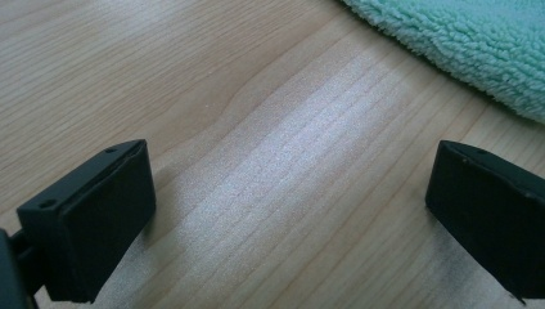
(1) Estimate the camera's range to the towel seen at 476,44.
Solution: 4.2 in
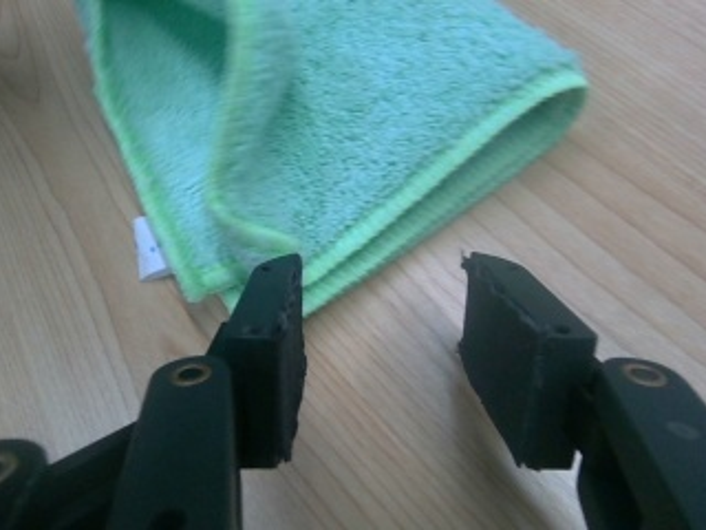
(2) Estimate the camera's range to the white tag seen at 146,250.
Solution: 6.0 in
